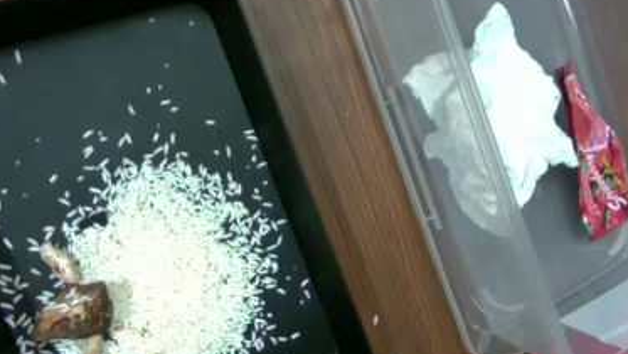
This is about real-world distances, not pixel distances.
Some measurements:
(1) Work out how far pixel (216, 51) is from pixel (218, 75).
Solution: Roughly 15mm
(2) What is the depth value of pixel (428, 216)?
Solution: Roughly 380mm
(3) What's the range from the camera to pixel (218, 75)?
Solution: Roughly 347mm
